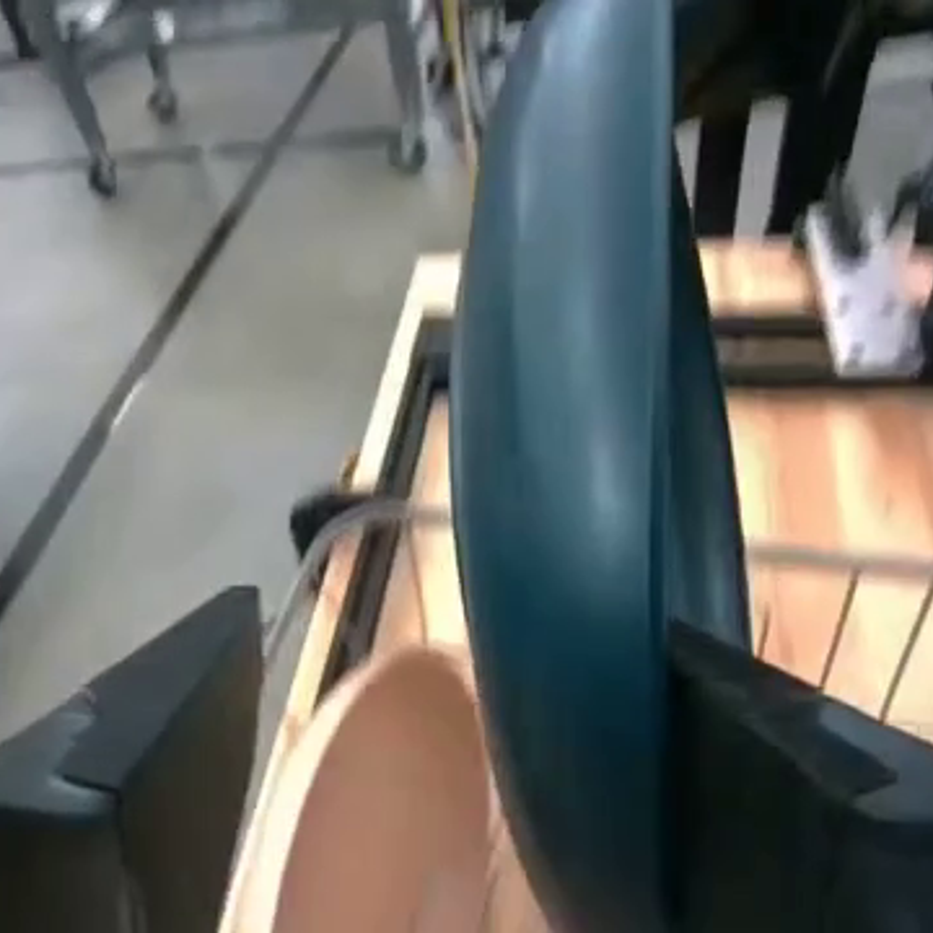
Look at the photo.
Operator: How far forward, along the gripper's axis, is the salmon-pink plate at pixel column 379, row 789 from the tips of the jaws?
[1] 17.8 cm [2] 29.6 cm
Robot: 1
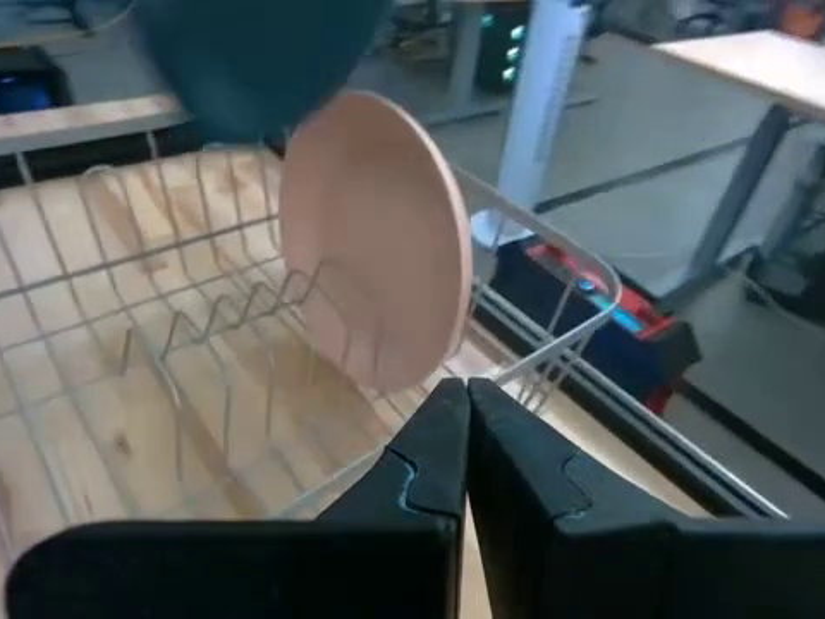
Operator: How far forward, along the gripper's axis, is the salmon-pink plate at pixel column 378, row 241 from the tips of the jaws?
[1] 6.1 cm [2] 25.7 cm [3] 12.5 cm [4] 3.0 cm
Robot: 2
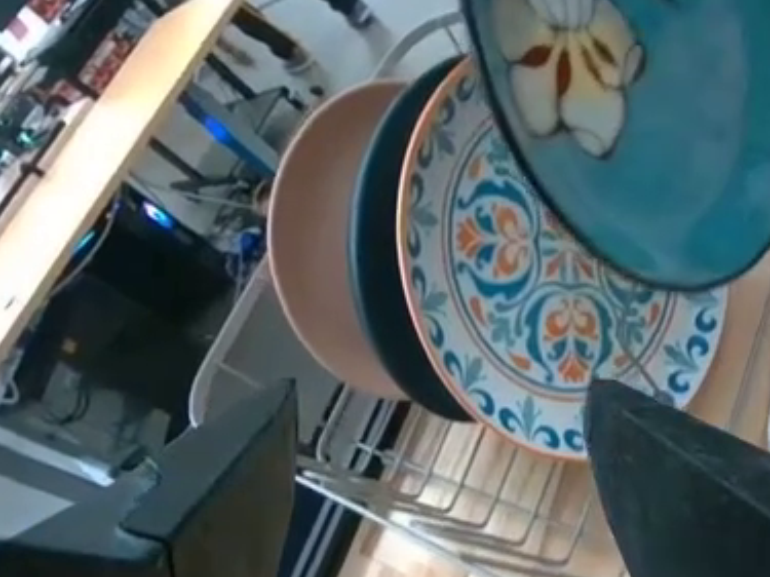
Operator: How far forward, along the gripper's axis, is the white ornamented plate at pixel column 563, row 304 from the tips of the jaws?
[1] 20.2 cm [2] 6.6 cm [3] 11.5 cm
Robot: 1
